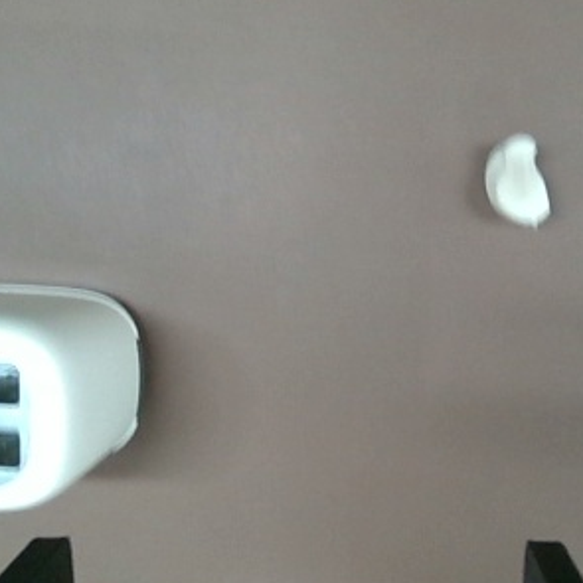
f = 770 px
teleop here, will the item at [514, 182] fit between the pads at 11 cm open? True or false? True
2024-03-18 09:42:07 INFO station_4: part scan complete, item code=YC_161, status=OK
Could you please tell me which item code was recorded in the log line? The item code recorded is YC_161.
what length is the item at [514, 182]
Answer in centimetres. 6.8 cm
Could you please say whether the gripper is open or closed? Open
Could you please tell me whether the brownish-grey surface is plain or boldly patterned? Plain, without bold patterns
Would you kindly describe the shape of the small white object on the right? It is an irregular, rounded lump that narrows towards the top.
